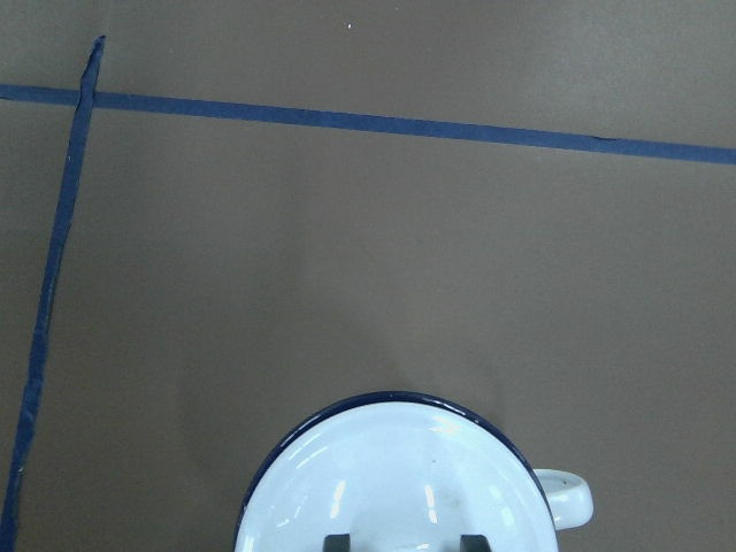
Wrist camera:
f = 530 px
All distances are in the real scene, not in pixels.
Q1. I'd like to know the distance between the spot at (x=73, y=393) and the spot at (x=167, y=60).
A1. Roughly 19.9 cm in a straight line.

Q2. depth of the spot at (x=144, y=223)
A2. 30.4 cm from the camera.

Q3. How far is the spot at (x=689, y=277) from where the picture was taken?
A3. The depth is 30.2 cm.

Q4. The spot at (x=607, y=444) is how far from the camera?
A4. The camera is 28.9 cm from the spot at (x=607, y=444).

